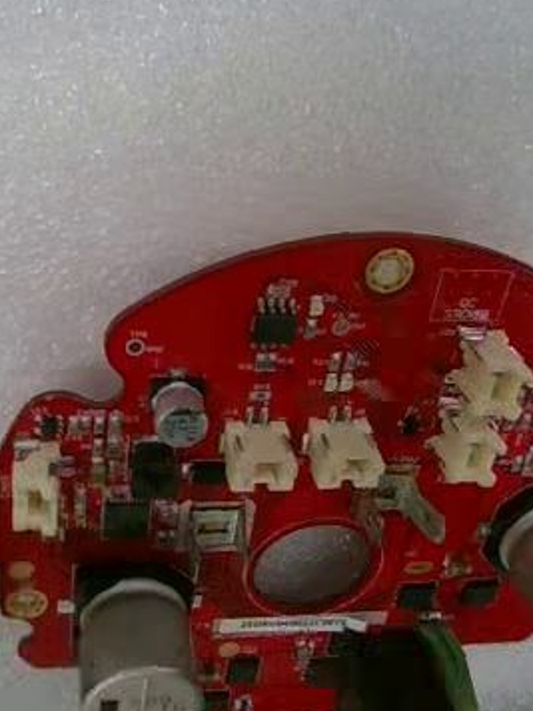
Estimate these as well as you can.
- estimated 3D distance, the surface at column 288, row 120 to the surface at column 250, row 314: 1.1 inches.
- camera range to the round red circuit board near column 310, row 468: 4.4 inches.
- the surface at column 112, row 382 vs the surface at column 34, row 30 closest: The surface at column 34, row 30.
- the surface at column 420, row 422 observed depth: 4.3 inches.
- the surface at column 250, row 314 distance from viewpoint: 3.8 inches.
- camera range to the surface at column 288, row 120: 4.0 inches.
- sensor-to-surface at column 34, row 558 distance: 4.3 inches.
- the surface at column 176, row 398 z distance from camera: 3.8 inches.
